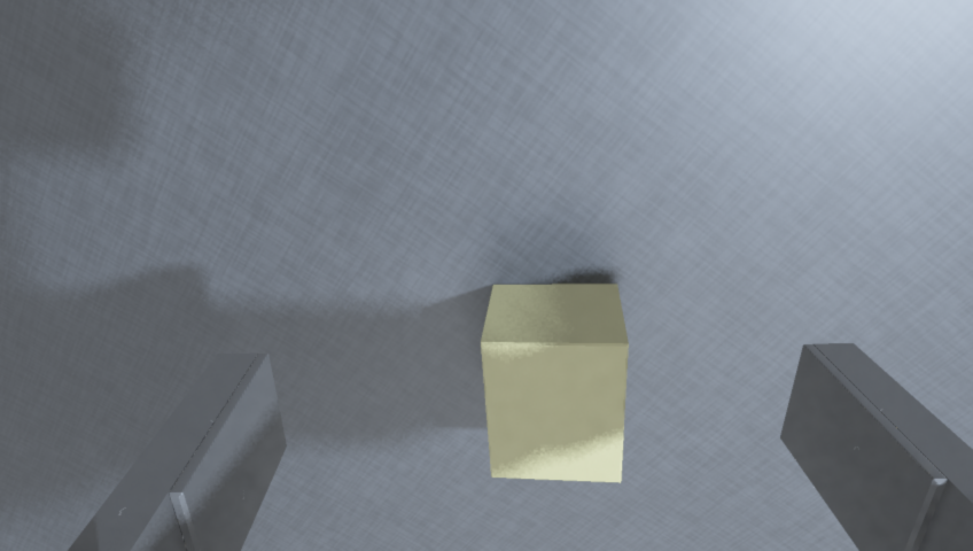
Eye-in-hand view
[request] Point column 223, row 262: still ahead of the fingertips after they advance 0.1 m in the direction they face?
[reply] no
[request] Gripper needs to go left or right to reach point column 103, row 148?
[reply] left
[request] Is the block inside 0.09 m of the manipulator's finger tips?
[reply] yes
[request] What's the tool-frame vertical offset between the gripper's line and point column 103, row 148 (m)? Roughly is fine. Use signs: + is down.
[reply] -0.03
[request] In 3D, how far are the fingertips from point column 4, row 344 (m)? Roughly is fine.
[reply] 0.22
